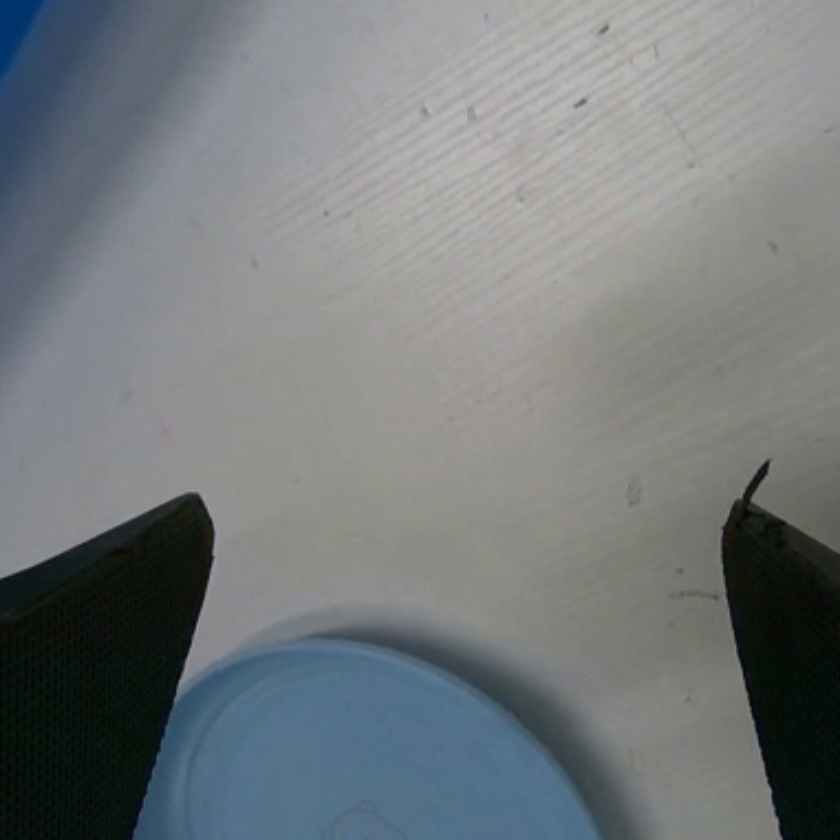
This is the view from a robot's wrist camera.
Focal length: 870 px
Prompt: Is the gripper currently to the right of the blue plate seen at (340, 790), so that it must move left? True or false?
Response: True

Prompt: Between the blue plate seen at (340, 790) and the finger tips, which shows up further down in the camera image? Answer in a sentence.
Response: The blue plate seen at (340, 790) is further down in the camera image.

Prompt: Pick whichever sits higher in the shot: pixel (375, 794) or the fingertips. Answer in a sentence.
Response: The fingertips are higher in the shot.

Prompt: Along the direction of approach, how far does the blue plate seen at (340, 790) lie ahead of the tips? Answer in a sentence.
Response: To be level with the blue plate seen at (340, 790), the gripper must still advance 1.8 cm.

